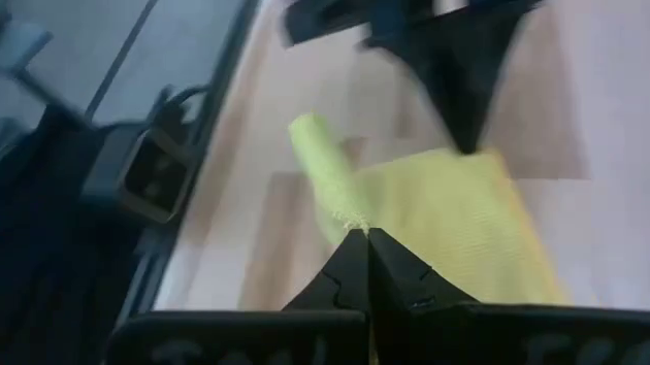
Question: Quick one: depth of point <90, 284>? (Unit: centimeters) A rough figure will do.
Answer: Depth: 22 cm.

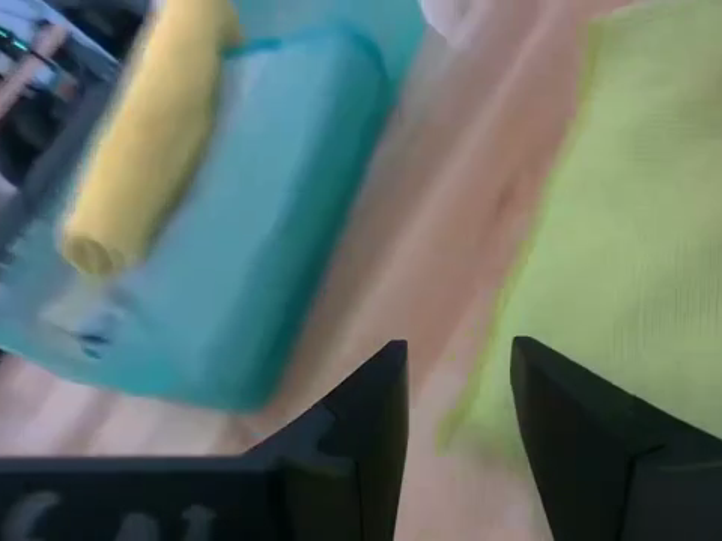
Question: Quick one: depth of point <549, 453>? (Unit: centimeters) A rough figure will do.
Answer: Depth: 8 cm.

